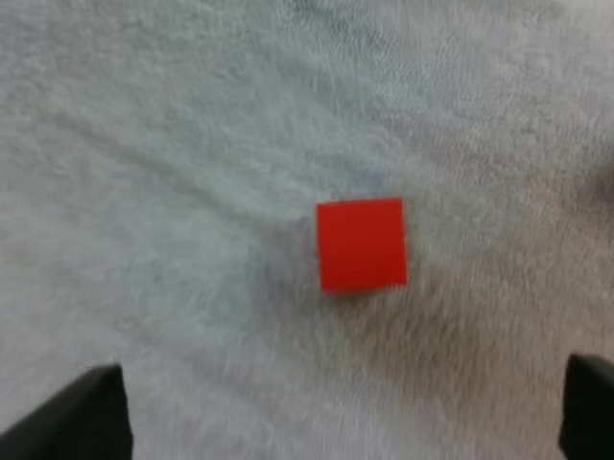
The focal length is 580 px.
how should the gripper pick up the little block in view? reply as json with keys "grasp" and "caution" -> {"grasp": "close the fingers on two opposite sides of the block", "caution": "avoid pinching the fabric underneath"}
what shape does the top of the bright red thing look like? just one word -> square
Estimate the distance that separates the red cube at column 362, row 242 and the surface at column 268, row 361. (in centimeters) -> 8.5
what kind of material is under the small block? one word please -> fabric
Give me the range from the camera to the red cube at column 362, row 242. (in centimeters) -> 26.7
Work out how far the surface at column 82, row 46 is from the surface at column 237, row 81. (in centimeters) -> 8.2
